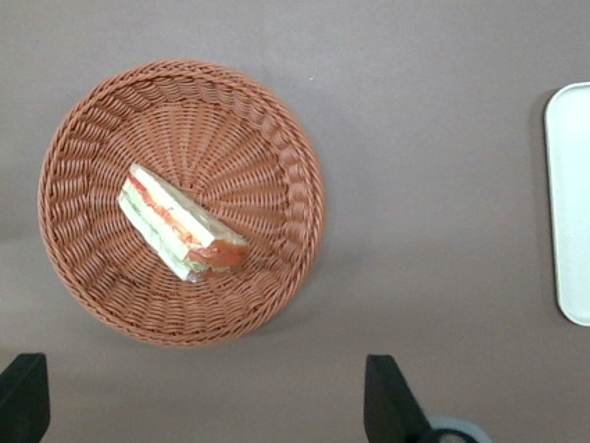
(1) Roughly how far is the spot at <232, 39> from the spot at <328, 429> in the actual scene?
Solution: 452 mm
(2) Give me the range from the camera to the spot at <328, 429>.
Solution: 635 mm
(3) The spot at <149, 372> is how far from the camera?
Solution: 616 mm
(4) What depth would a depth sensor at the camera report for the spot at <332, 342>?
Solution: 621 mm
(5) the camera and the spot at <232, 39> more than 700 mm apart?
Solution: No
(6) So how far away from us is the spot at <167, 420> in this picture?
Solution: 625 mm
